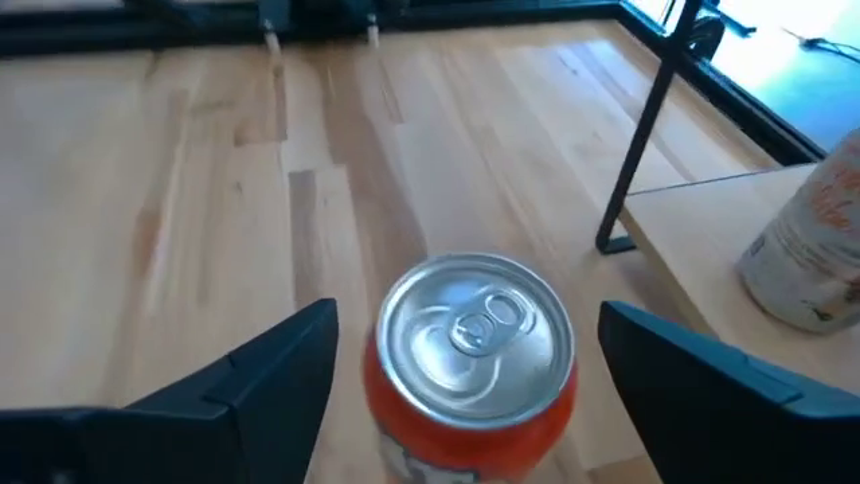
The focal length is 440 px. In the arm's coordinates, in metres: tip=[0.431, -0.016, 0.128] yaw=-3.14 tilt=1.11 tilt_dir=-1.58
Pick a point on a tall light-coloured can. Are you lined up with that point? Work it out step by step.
Tall light-coloured can: at (798, 266)
Spot straight below the gripper: (453, 474)
Error right in the picture: about 0.154 m
Error up in the picture: about 0.065 m
Picture right, in the arm's axes = (cos(yaw), sin(yaw)) = (cos(-3.14), sin(-3.14)) = (-1.000, -0.002)
Picture up, in the arm's axes = (-sin(yaw), cos(yaw)) = (0.002, -1.000)
Move = error right * picture right + error up * picture up = 0.154 * (-1.000, -0.002) + 0.065 * (0.002, -1.000) = (-0.154, -0.065) m
Goal = tip + move = (0.431, -0.016) + (-0.154, -0.065) = (0.277, -0.081) m
Distance to move = sqrt((-0.154)^2 + (-0.065)^2) = 0.167 m
Lined up (within 0.02 m)? 0.167 >= 0.02, so no
